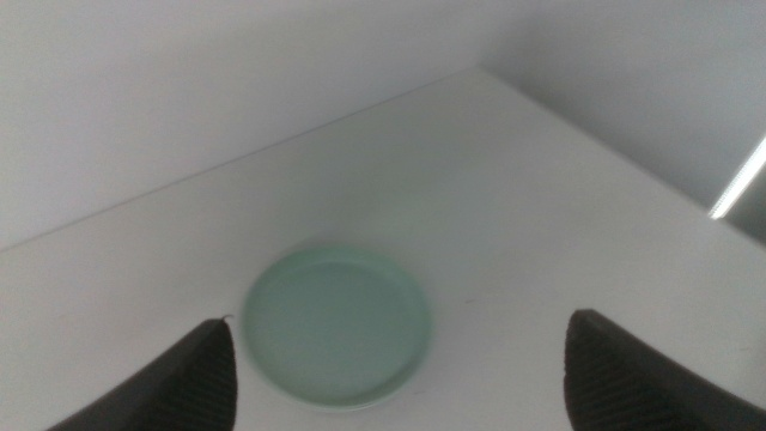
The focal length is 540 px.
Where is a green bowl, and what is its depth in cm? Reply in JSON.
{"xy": [335, 323], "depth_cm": 55.6}
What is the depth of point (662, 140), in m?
0.877
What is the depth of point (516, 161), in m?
0.759
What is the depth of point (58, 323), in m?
0.537
